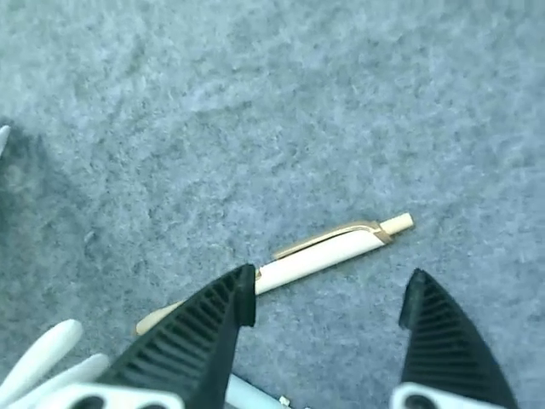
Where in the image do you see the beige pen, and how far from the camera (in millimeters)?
[316,254], 158 millimeters

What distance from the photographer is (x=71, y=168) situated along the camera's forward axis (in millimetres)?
183

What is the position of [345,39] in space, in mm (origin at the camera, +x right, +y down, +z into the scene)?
(23, -61, 142)

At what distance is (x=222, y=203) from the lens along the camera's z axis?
169 millimetres

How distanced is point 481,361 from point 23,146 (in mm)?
207

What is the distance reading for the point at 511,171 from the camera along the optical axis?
14.1cm

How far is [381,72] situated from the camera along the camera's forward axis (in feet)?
0.466

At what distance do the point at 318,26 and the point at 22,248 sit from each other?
18.4 centimetres

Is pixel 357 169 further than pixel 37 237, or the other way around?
pixel 37 237

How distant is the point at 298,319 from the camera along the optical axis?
17.6cm

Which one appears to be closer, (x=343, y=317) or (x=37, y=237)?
(x=343, y=317)

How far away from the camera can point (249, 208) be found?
0.167m

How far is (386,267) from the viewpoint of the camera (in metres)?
0.160

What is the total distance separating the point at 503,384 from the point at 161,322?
0.079m

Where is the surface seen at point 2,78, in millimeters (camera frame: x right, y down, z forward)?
(-132, -59, 180)

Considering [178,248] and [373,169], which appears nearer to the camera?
[373,169]

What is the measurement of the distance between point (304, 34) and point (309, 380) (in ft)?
0.499

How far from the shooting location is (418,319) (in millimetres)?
100
